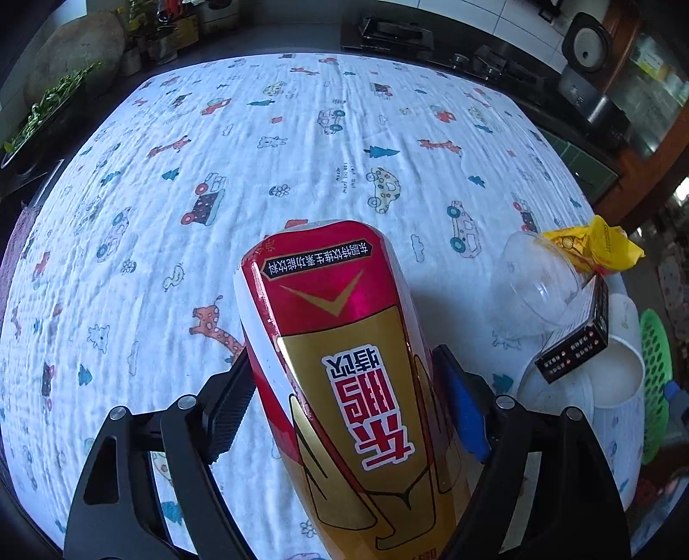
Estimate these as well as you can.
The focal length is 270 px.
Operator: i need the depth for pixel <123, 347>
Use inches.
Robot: Pixel <123, 347> sits about 5 in away.
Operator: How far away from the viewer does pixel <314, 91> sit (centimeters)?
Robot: I'd estimate 27 cm.
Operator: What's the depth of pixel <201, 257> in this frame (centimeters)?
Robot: Depth: 16 cm.
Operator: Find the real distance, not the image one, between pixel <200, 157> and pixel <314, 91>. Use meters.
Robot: Roughly 0.17 m.
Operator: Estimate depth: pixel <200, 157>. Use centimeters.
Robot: Around 20 cm.
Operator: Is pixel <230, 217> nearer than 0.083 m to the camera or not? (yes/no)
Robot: no
